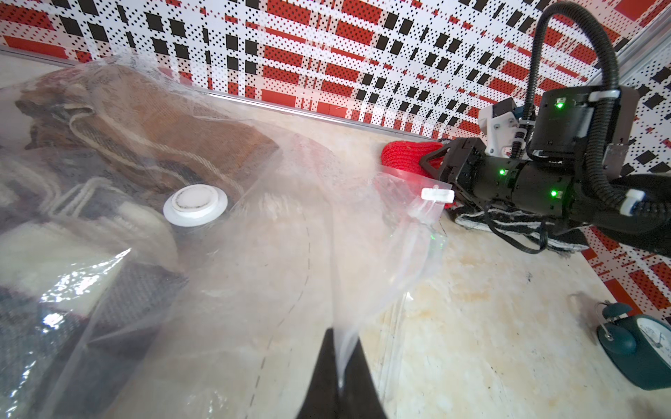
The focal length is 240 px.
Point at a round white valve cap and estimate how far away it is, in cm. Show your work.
Location: (199, 203)
Edge pixels: (191, 185), (199, 224)
Apparent size = sqrt((199 - 191)**2 + (224 - 185)**2) = 40 px
True size ~ 3.8 cm
Distance from the camera = focal length * true size / apparent size = 240 * 3.8 / 40 = 22.8 cm
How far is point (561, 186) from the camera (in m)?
0.24
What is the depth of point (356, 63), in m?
0.46
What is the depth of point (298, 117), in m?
0.46
